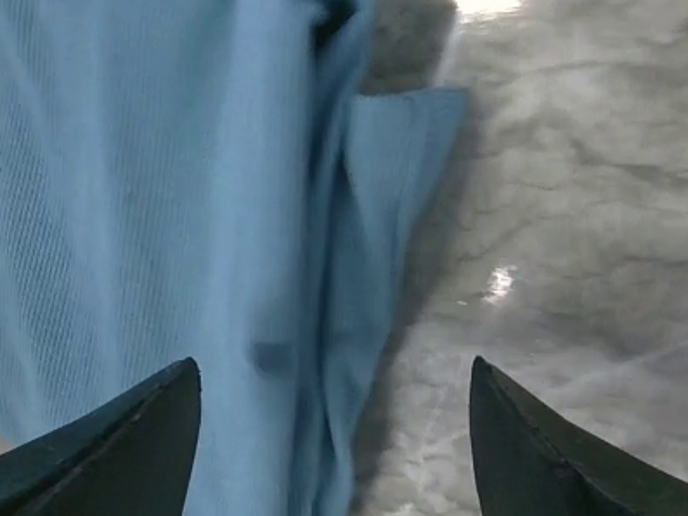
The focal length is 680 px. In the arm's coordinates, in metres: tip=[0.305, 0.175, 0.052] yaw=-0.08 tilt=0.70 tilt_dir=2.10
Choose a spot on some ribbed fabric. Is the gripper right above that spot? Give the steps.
Ribbed fabric: pixel (108, 163)
Spot straight below the gripper: (379, 339)
Gap right in the picture ≈ -0.081 m
Gap up in the picture ≈ 0.041 m
Picture right, in the arm's axes = (cos(yaw), sin(yaw)) = (cos(-0.08), sin(-0.08)) = (0.997, -0.080)
Picture up, in the arm's axes = (-sin(yaw), cos(yaw)) = (0.080, 0.997)
Move = gap right * picture right + gap up * picture up = -0.081 * (0.997, -0.080) + 0.041 * (0.080, 0.997) = (-0.077, 0.047) m
Target = tip + move = (0.305, 0.175) + (-0.077, 0.047) = (0.228, 0.222) m
Distance to move = sqrt((-0.077)^2 + 0.047^2) = 0.090 m
Lined up (within 0.02 m)? 0.090 >= 0.02, so no
